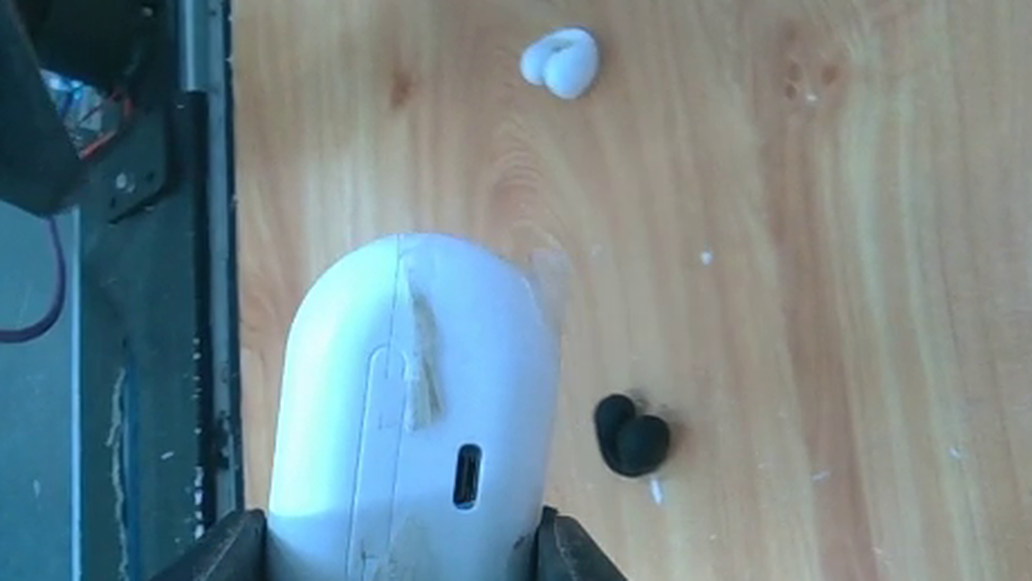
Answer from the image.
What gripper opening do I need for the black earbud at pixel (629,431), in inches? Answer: 0.9 inches.
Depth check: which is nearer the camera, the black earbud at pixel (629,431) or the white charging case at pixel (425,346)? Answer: The white charging case.
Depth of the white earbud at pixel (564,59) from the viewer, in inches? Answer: 12.4 inches.
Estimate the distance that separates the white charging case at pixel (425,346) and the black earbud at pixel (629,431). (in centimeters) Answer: 16.9 centimeters.
